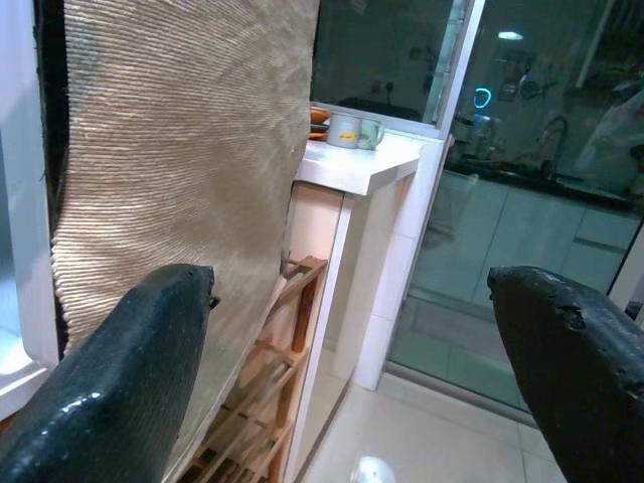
Estimate depth: the spot at (357, 225). Measure in m. Digits only.
0.747
Estimate depth: the spot at (344, 365). Measure in m. Digits only.
1.023
Estimate depth: the spot at (390, 222). Measure in m. Digits only.
1.039
Estimate depth: the spot at (355, 401). Measure in m. Digits only.
1.194
Estimate depth: the spot at (465, 31). Measure in m. Digits only.
0.972
Estimate depth: the spot at (404, 145). Measure in m. Digits only.
1.038
If I'm looking through this camera, how far away is the spot at (141, 112) in m? Digits only.
0.206
